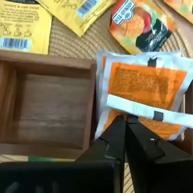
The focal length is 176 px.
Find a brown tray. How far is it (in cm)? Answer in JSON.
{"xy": [21, 107], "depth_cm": 17.3}
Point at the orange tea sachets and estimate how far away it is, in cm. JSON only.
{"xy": [147, 88], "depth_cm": 12.3}
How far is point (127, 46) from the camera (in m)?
0.194
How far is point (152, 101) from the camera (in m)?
0.124
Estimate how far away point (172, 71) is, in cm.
12.0
